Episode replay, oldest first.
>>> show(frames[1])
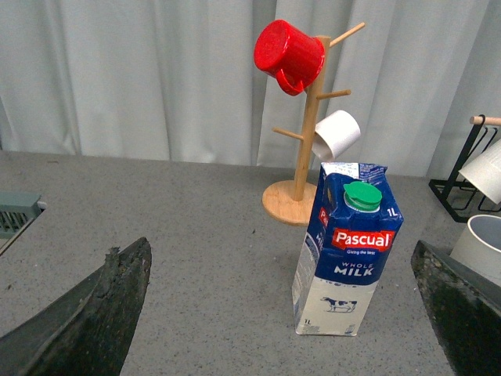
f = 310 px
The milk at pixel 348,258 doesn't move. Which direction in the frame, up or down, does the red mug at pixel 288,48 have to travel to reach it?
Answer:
down
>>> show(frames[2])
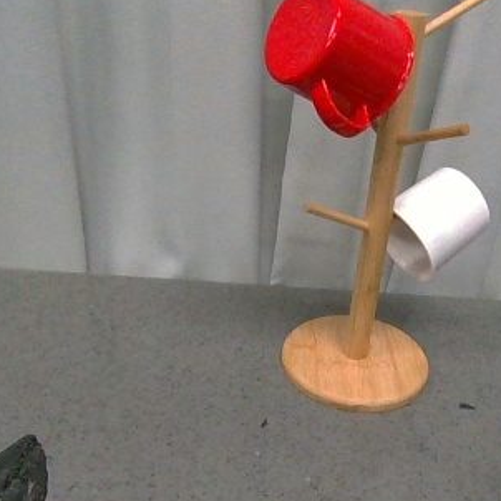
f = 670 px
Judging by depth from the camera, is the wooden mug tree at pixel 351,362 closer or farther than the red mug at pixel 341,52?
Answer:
farther
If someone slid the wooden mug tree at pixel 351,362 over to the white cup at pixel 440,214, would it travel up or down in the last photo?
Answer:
up
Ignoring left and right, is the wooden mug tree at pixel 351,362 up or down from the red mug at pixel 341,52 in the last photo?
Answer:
down
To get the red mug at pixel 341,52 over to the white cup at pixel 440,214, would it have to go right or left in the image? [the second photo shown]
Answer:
right
